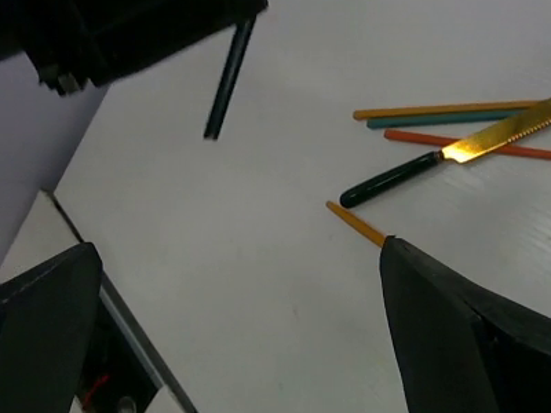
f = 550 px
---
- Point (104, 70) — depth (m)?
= 0.241
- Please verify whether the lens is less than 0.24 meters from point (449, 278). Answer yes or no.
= Yes
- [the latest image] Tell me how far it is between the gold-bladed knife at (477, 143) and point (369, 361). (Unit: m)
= 0.163
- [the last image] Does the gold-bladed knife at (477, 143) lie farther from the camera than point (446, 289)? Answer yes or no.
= Yes
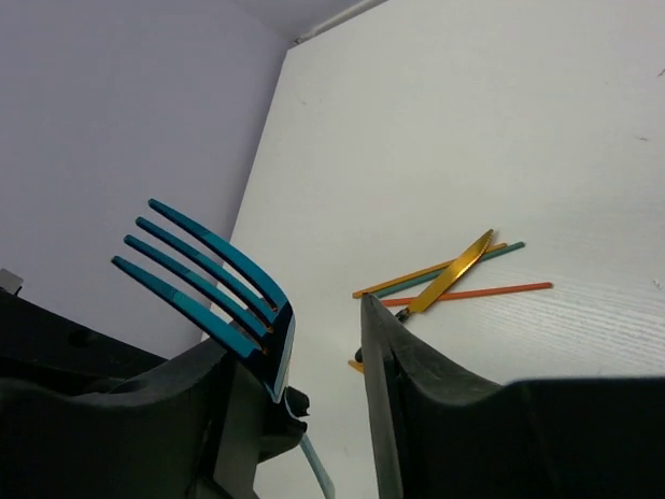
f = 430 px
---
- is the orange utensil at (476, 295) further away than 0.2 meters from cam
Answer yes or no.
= Yes
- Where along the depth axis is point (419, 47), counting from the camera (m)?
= 0.513
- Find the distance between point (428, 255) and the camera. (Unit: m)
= 0.420
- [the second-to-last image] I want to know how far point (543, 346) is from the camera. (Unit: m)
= 0.077
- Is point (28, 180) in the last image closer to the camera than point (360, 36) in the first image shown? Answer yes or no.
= No
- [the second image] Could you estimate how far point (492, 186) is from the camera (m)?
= 0.382
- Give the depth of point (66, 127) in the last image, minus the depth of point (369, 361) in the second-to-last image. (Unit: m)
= 0.269
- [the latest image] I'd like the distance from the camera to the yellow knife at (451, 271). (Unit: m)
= 0.388
